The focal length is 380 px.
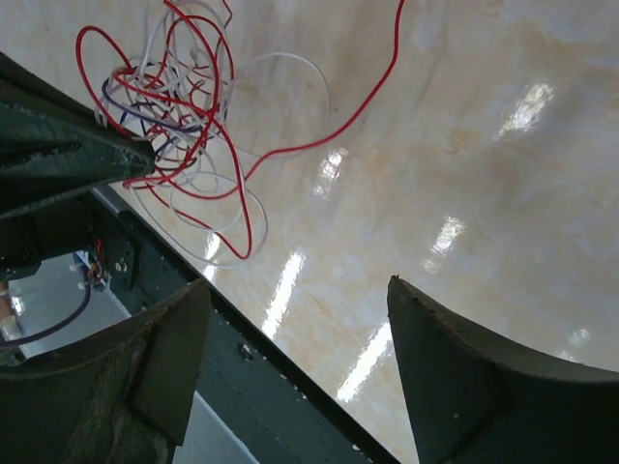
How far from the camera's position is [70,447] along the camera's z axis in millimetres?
62

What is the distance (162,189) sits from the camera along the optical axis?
34.9cm

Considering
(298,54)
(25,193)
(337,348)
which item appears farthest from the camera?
(337,348)

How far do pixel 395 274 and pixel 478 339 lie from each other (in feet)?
0.456

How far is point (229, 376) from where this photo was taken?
1.171 ft

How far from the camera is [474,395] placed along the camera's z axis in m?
0.077

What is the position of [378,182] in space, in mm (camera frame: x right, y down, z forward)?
(40, -30, 217)

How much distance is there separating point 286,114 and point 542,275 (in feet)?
0.559

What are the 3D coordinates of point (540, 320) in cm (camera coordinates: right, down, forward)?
(11.4, 4.2, 18.5)

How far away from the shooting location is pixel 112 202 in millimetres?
415

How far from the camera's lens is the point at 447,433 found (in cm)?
9.0

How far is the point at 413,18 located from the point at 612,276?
149mm

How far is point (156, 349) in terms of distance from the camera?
0.306 feet

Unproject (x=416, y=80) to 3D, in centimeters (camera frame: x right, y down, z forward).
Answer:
(5.4, -7.7, 18.9)

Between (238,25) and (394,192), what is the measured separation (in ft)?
0.495

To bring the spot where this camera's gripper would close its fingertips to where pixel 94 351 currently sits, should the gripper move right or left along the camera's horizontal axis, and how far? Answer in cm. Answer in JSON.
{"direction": "left", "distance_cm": 4.1}

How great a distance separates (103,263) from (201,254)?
0.180m

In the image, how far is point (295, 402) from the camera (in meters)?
0.312

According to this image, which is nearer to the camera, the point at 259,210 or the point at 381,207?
the point at 381,207

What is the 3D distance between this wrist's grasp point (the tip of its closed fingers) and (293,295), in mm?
137

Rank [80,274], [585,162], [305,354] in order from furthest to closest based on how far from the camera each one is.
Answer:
[80,274]
[305,354]
[585,162]

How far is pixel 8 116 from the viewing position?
0.516 feet

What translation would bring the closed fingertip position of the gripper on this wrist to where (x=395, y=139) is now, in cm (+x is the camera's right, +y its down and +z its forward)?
(5.0, -7.2, 5.5)

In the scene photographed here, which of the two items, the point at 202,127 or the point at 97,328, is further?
the point at 97,328

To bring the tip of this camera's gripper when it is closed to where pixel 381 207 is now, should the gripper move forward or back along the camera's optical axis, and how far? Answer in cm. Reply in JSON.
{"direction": "forward", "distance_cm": 7.1}

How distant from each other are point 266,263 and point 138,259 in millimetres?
186
